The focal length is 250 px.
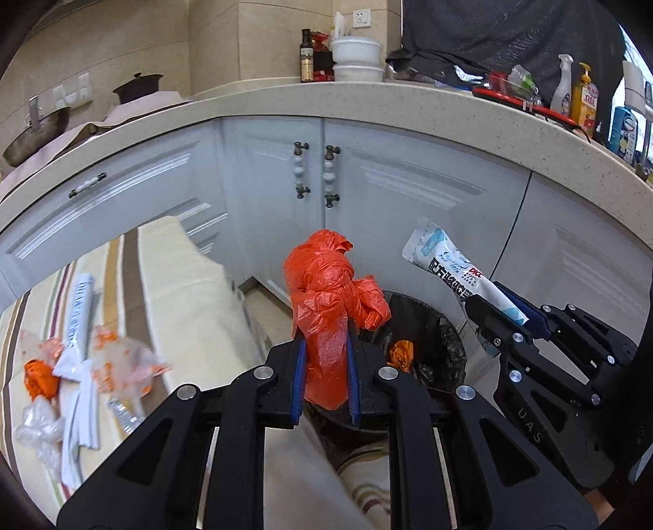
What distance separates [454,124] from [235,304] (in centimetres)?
31.4

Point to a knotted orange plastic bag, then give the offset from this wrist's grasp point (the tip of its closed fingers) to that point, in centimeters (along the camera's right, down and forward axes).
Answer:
[327, 294], offset (0.0, -2.1, -1.4)

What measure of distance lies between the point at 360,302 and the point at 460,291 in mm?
75

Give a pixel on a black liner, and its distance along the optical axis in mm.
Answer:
[443,338], 380 mm

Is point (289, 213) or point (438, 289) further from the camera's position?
point (289, 213)

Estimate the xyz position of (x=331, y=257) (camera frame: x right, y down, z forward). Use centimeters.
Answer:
(0.2, -0.3, 13.3)

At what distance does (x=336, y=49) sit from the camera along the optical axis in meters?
0.621

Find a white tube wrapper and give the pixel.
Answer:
[80,302]

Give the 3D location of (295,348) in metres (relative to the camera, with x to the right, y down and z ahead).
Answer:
(-0.013, 0.034, 0.097)

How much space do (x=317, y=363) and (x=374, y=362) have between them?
32 millimetres

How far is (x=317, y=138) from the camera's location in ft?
1.369

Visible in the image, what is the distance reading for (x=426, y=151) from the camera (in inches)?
11.93

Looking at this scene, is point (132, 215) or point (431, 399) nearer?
point (431, 399)

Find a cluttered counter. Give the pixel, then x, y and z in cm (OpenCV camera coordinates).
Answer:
(408, 102), at (10.1, -20.1, 25.5)

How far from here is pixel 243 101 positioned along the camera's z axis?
46.9cm

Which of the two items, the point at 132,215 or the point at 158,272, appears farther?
the point at 132,215

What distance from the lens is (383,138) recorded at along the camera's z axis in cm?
33.9

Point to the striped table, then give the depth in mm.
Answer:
[172, 285], 231 mm

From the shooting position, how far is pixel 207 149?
0.621 meters

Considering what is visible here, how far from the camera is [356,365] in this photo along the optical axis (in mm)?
84

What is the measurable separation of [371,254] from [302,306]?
37.8 centimetres

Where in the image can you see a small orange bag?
(39, 377)

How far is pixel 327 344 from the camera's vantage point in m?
0.108
